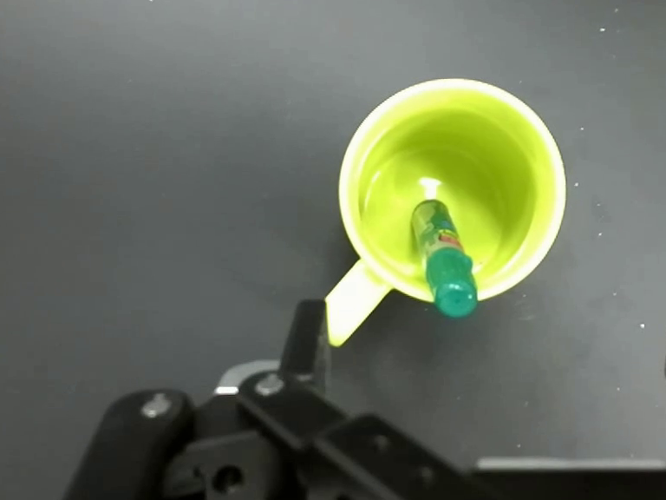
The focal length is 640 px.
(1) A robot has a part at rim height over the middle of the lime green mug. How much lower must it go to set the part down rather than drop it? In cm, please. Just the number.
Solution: 9.4
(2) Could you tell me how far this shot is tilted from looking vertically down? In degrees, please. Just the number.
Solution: 5
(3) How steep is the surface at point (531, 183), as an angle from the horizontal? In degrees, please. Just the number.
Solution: 88
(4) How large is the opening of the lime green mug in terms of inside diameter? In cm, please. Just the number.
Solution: 7.7
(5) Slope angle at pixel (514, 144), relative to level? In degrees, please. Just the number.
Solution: 88
